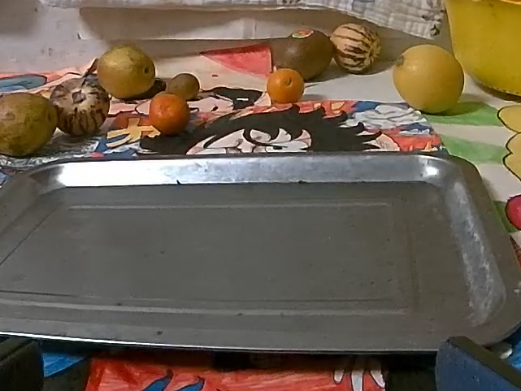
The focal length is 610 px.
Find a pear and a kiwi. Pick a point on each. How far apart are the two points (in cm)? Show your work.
Pear: pixel (126, 71), depth ≈ 57.3 cm
Kiwi: pixel (301, 50), depth ≈ 58.9 cm
Offset across the image ≈ 17.2 cm
Depth offset = 58.9 - 57.3 = 1.6 cm
Total distance = √(offset across the image² + depth offset²) = √(17.2² + 1.6²) = 17.3 cm
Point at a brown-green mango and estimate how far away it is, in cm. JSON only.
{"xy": [16, 123], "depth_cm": 45.3}
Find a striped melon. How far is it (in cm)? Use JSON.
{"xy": [78, 109], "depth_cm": 49.0}
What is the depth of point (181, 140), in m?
0.487
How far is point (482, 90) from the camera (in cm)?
54.4
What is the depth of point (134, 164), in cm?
41.1
